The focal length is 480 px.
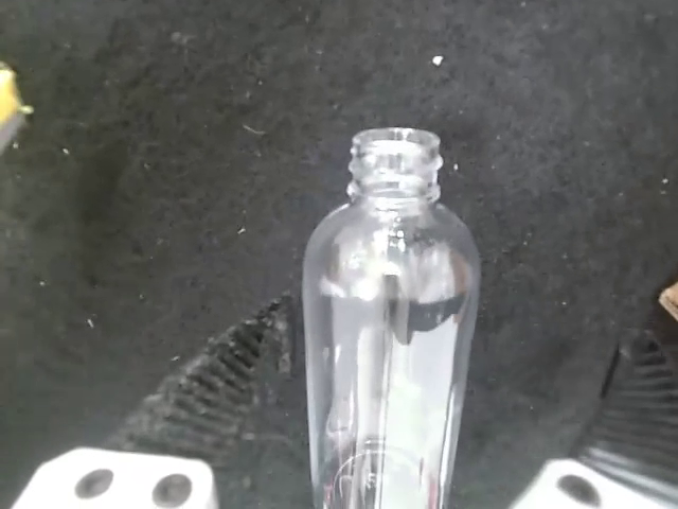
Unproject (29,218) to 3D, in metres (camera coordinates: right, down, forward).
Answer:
(-0.086, -0.009, 0.137)

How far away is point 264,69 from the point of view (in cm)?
11.7

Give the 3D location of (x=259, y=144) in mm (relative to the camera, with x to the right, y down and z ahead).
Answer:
(-19, -28, 125)

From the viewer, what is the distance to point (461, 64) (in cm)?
11.5

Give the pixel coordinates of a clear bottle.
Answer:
[391,319]

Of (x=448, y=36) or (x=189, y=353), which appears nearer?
(x=448, y=36)

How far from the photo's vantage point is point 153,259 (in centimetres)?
14.1

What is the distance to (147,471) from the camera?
87 millimetres

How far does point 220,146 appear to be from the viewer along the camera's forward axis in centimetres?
12.6

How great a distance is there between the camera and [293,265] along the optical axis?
14.0cm

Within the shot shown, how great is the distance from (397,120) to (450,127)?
0.045ft

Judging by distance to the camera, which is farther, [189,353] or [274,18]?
[189,353]

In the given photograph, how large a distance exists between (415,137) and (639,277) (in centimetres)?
7.8

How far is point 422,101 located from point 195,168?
6.1 cm

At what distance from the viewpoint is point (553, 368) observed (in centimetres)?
15.3

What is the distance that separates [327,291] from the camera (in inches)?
5.07

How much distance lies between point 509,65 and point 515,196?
0.034m
